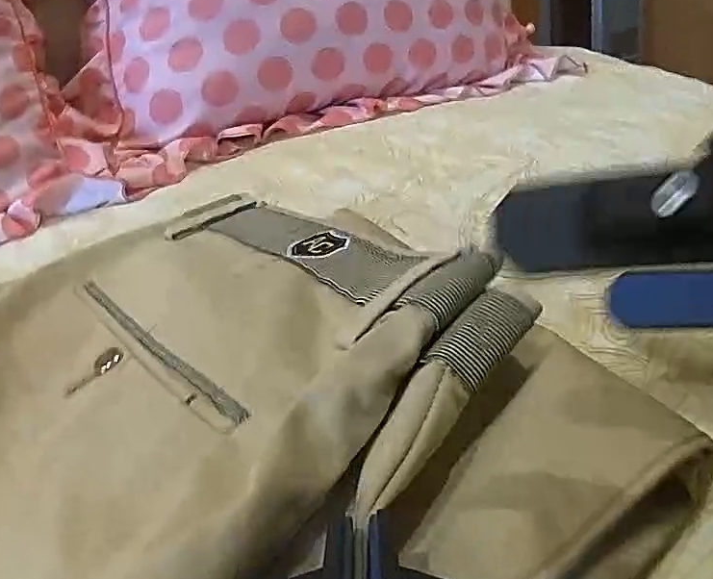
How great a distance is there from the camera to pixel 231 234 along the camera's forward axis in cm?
25.1

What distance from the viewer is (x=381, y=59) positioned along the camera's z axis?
0.475 meters

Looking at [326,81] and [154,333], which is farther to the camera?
[326,81]

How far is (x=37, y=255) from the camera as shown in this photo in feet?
1.089

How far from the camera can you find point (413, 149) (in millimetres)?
394

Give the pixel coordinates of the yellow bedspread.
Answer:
[674,159]

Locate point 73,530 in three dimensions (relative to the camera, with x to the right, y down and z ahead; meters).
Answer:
(-0.071, 0.057, 0.126)

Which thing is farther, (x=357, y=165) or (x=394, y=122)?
(x=394, y=122)

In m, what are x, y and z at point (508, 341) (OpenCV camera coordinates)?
(0.042, 0.014, 0.161)

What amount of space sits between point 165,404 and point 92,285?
0.098 metres

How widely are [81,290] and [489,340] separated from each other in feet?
0.549

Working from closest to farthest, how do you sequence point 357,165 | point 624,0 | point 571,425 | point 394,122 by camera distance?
point 571,425 → point 357,165 → point 394,122 → point 624,0

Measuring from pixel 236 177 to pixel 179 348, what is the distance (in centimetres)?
22.2

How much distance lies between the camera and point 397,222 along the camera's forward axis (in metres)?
0.296

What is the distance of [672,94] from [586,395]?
0.477 m

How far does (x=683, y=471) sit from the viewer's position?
129 millimetres

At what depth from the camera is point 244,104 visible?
17.46 inches

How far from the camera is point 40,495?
13.8cm
